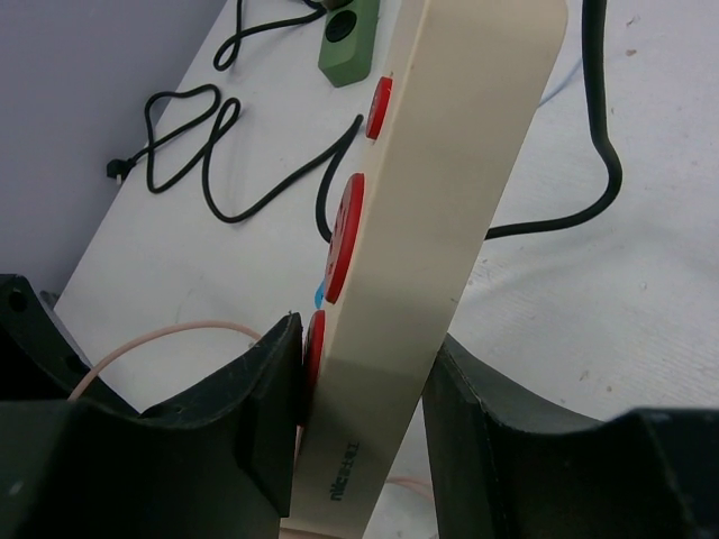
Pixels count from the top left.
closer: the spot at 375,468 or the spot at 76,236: spot at 375,468
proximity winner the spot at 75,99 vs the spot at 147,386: spot at 147,386
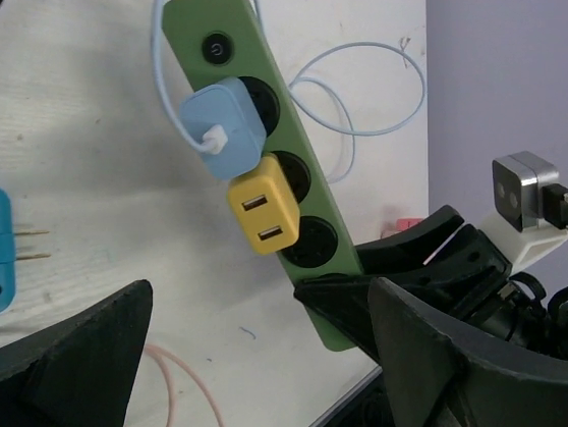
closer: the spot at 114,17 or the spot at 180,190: spot at 114,17
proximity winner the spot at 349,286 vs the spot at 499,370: spot at 499,370
